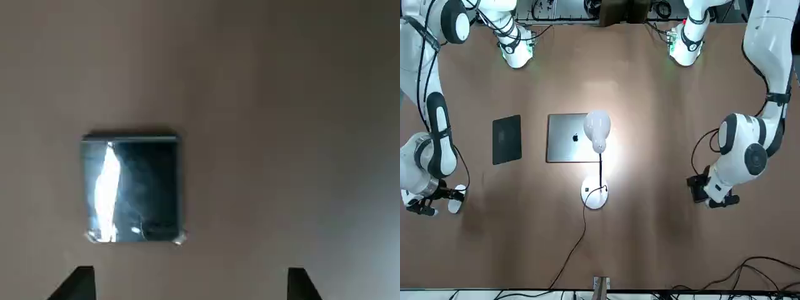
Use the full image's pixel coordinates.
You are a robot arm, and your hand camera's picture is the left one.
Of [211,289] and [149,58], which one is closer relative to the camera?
[149,58]

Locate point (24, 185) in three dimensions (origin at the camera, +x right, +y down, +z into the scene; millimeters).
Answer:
(-137, 28, 259)

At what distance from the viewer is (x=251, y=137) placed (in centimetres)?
25.3

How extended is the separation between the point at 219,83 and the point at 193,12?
0.052 metres

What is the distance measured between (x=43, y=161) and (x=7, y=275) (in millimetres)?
106

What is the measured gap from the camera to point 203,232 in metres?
0.267

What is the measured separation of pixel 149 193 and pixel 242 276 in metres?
0.108

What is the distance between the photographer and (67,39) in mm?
240

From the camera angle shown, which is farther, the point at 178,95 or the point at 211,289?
the point at 211,289

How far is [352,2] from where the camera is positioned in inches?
9.26

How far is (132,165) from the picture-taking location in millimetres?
248

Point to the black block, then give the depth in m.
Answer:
(131, 189), 0.251 m

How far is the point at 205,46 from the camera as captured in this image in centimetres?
24.1

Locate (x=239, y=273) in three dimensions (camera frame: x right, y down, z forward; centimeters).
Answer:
(3.4, 10.6, 27.4)

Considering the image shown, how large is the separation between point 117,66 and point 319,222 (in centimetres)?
20.1

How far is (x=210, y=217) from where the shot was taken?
26.5 cm

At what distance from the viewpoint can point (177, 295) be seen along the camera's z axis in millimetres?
277

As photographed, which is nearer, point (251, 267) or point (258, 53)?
point (258, 53)
